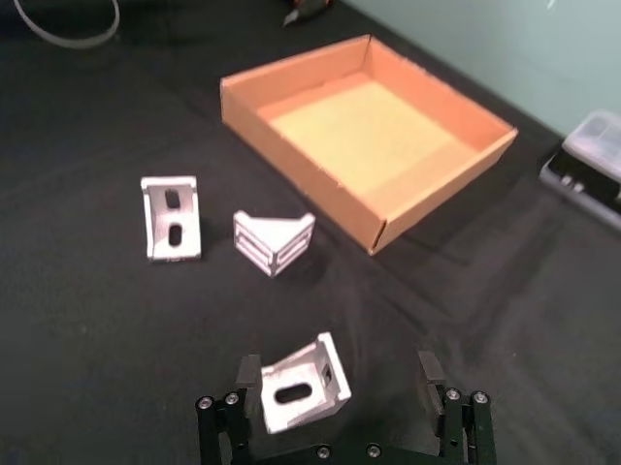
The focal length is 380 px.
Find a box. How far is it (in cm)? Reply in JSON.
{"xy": [301, 184], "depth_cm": 31.8}
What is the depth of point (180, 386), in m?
0.216
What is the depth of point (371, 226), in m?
0.277
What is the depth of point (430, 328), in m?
0.265
